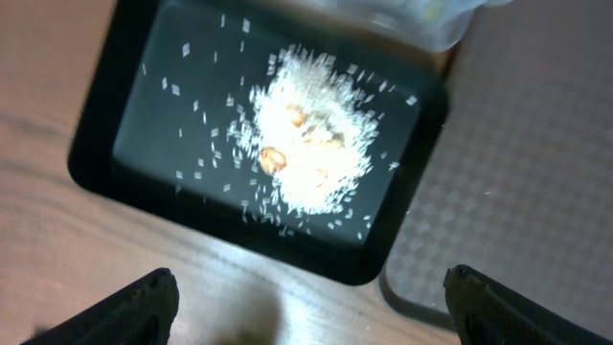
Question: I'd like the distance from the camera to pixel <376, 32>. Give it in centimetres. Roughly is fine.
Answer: 28 cm

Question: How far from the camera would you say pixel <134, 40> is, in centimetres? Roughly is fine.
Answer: 26 cm

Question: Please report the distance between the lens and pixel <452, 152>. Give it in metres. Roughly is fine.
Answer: 0.29 m

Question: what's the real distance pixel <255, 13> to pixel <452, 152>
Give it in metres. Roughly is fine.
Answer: 0.22 m

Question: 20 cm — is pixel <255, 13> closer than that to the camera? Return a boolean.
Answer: False

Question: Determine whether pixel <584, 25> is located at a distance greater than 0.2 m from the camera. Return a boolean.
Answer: True

